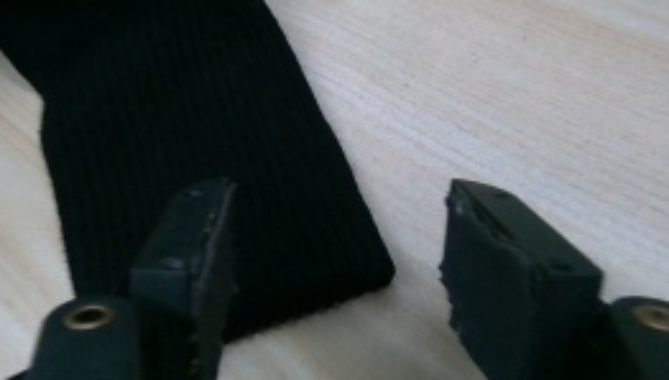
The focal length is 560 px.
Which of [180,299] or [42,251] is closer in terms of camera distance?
[180,299]

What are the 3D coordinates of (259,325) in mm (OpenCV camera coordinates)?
(-17, 30, 124)

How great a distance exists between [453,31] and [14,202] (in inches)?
5.12

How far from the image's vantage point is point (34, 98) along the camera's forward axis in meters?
0.17

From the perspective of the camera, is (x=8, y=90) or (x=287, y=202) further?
(x=8, y=90)

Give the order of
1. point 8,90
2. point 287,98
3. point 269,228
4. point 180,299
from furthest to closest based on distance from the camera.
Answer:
point 8,90
point 287,98
point 269,228
point 180,299

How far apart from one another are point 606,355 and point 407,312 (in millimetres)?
58

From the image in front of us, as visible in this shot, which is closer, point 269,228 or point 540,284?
point 540,284

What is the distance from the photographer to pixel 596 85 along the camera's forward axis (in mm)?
137

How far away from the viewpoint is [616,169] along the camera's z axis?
128 mm

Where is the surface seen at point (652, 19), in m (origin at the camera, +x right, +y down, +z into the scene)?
(0.078, -0.042, 0.143)

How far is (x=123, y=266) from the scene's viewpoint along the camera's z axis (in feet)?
0.39

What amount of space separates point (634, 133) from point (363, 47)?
2.72 inches

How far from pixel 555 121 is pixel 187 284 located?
101 mm

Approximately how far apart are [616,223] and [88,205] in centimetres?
12.2

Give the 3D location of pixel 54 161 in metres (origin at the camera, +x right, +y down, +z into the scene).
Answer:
(-0.078, -0.008, 0.148)

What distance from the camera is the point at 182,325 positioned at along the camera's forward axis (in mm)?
68

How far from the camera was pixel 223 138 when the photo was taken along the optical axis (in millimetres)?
137

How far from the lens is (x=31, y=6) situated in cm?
17.1

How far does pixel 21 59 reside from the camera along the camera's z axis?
0.17m

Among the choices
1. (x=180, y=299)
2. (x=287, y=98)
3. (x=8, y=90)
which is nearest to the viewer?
(x=180, y=299)

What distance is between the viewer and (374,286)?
12.4 centimetres

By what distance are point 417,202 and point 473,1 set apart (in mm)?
61
